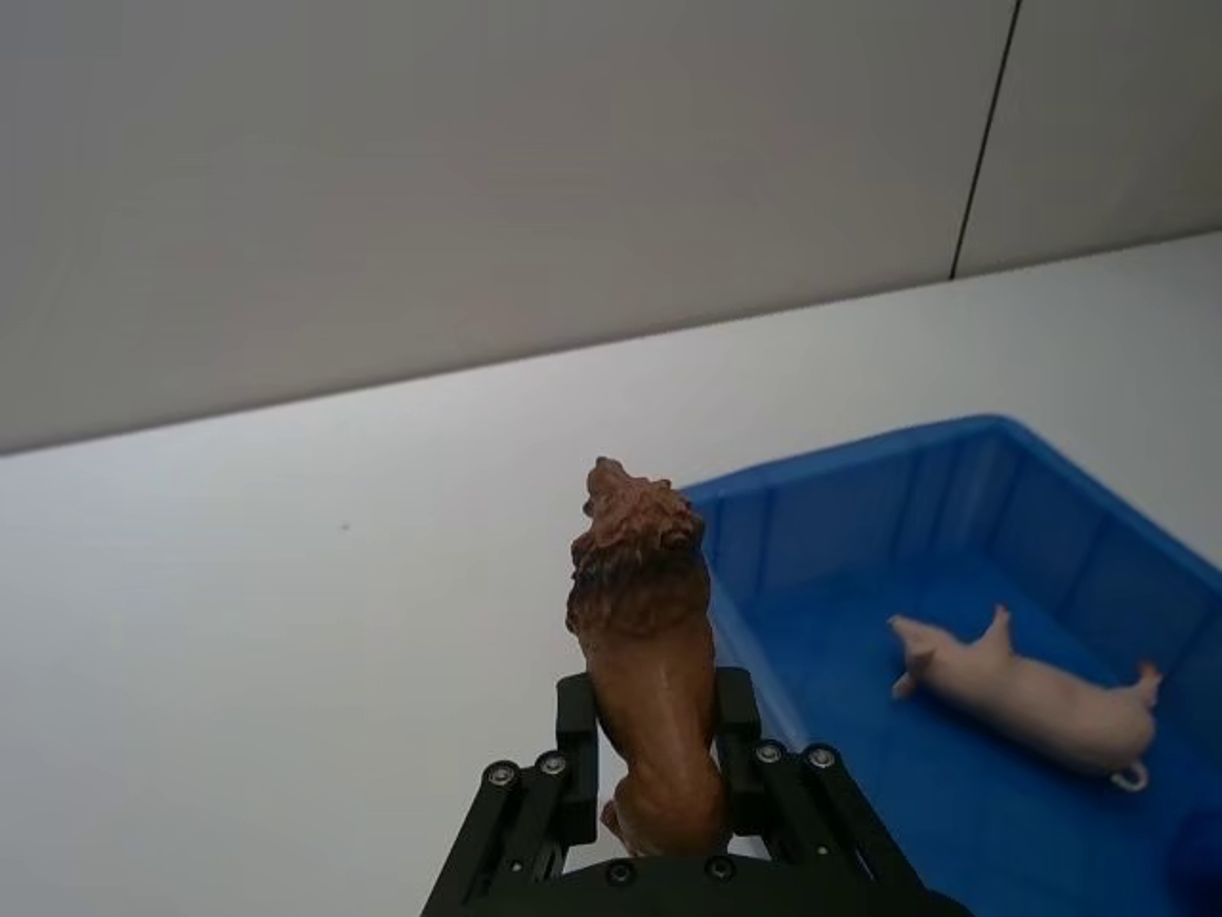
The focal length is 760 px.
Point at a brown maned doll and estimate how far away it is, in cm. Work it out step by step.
Location: (640, 640)
Endpoints: (586, 661), (713, 652)
Span in pixels = √((713 − 586)² + (661 − 652)²) = 127 px
Real span ≈ 2.9 cm
Depth = focal length × real span / span in pixels = 760 × 2.9 / 127 = 17.4 cm
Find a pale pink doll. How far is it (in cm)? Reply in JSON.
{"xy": [1032, 694], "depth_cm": 26.1}
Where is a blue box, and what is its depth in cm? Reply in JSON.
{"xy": [850, 493], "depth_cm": 31.7}
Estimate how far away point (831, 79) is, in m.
0.494
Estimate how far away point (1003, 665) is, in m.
0.270
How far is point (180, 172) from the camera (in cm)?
39.2
